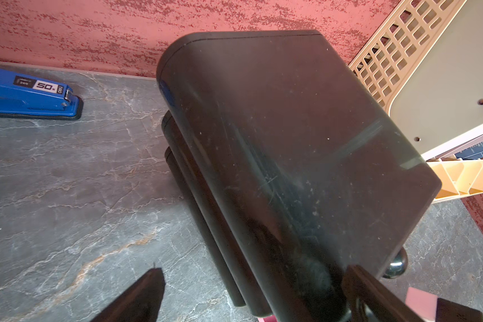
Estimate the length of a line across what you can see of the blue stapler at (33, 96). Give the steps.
Actual span ≈ 4.9 cm
Edge pixels: (32, 117), (34, 76)
Span in pixels = √((34 − 32)² + (117 − 76)²) = 41 px
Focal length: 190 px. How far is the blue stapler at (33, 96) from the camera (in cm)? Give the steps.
Depth = focal length × actual span / span in pixels = 190 × 4.9 / 41 = 22.7 cm
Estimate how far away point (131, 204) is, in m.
0.244
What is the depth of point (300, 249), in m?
0.101
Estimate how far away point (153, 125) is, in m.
0.299
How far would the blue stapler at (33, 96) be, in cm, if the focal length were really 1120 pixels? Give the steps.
Depth = focal length × actual span / span in pixels = 1120 × 4.9 / 41 = 133.9 cm
